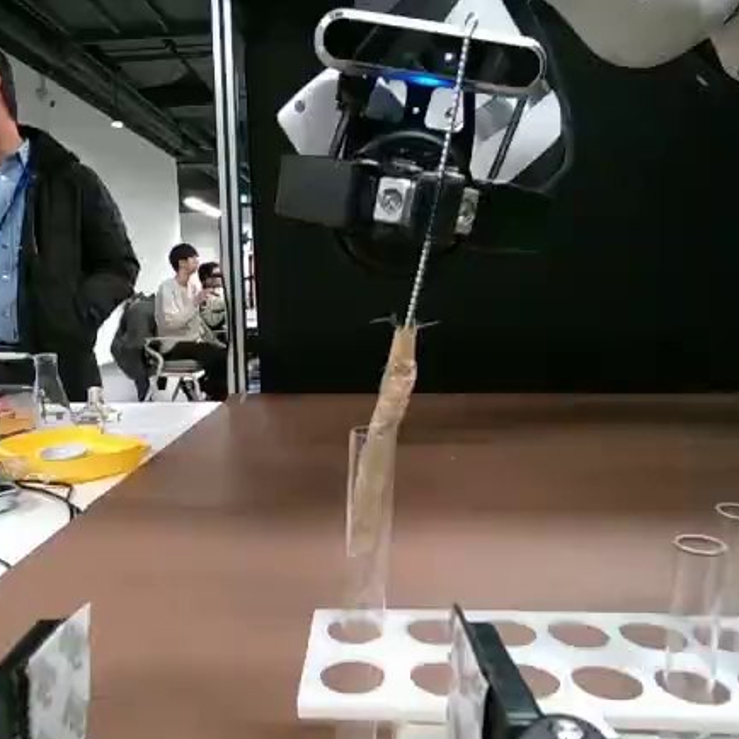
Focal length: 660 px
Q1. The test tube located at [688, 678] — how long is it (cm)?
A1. 5.7

